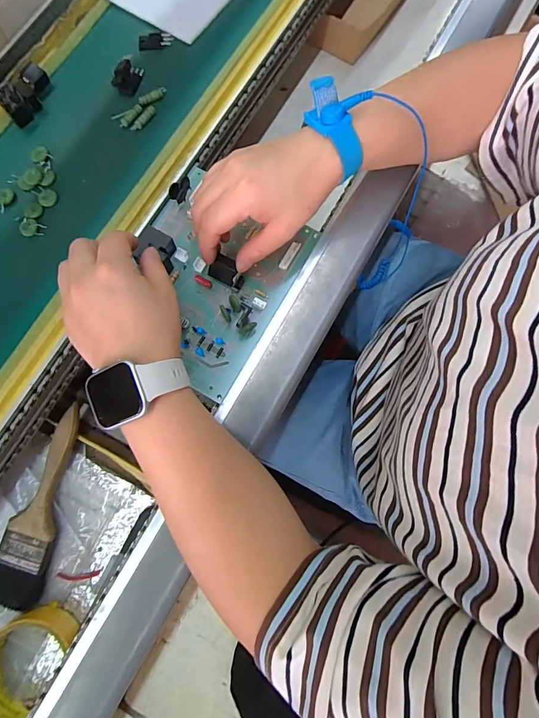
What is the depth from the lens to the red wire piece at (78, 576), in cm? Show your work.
Edges: (56, 577), (100, 574)
Actual span across the line of sight ≈ 4.4 cm
Span in pixels = √((100 - 56)² + (577 - 574)²) = 44 px
Focal length ≈ 370 px
Distance from the camera = focal length · actual span / span in pixels = 370 · 4.4 / 44 = 37.0 cm
